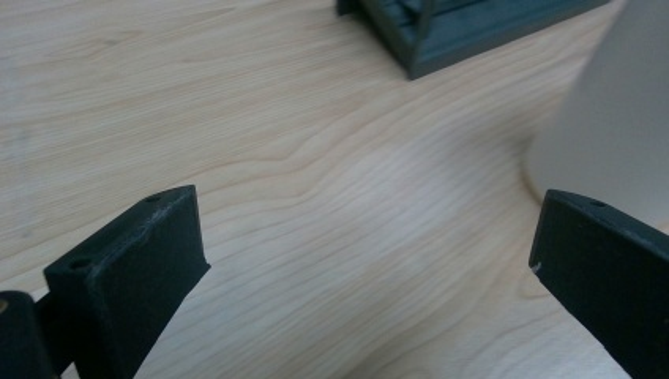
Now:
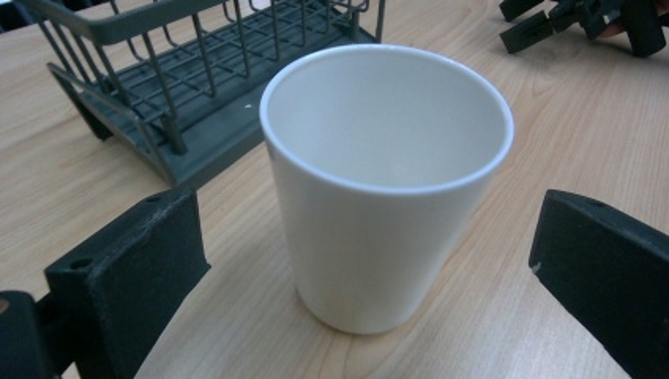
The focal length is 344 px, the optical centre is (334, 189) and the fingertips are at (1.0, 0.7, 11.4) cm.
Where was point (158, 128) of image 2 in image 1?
[410, 9]
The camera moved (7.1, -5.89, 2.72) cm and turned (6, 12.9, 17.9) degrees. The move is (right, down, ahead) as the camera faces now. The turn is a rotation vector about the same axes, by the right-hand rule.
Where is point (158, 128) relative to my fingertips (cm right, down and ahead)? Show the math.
In image 1: (410, 9)
Lens distortion: small
With the camera's turn undone = (410, 9) rotated by (-6, -12.9, -17.9) degrees = (281, 51)
Shift in x = 281 - 158 = 123 px
Pixels from centre = 281 - 334 = -53 px
Depth = (focal length × move right - pixels from centre × move ahead) / shift = (344 × 7.1 - (-53) × 2.72) / 123 = (2442.4 - (-144.16)) / 123 = 2586.56 / 123 = 21.0 cm
Right of the camera = (x - centre x) × depth / focal length = (158 - 334) × 21.0 / 344 = -10.7 cm
Down from the camera = (y - centre y) × depth / focal length = (128 - 189) × 21.0 / 344 = -3.7 cm
From the fingertips = (right, down, depth) - fingertips = (-10.7, -3.7, 21.0) - (1.0, 0.7, 11.4) = (-11.7, -4.4, 9.6) cm
Is that point where the fingertips would close? no
